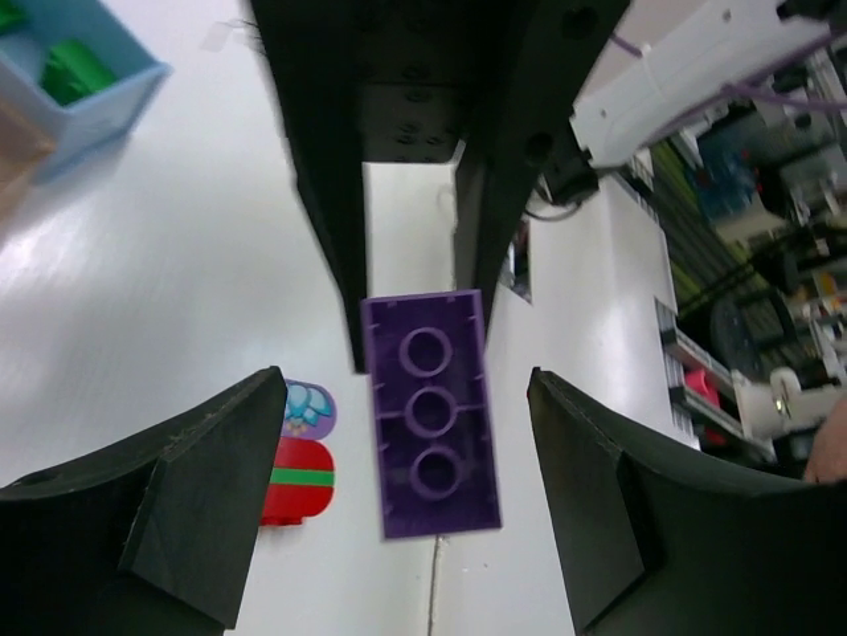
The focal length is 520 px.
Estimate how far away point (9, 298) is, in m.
0.276
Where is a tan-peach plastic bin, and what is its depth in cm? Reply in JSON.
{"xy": [24, 146], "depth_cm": 25.7}
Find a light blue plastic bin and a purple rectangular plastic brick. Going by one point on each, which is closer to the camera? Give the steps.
Light blue plastic bin: at (101, 118), depth ≈ 28.5 cm
Purple rectangular plastic brick: at (425, 363), depth ≈ 14.5 cm
Comparison: 14.5 < 28.5
Closer to the camera: purple rectangular plastic brick
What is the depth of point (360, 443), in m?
0.406
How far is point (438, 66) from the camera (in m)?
0.142
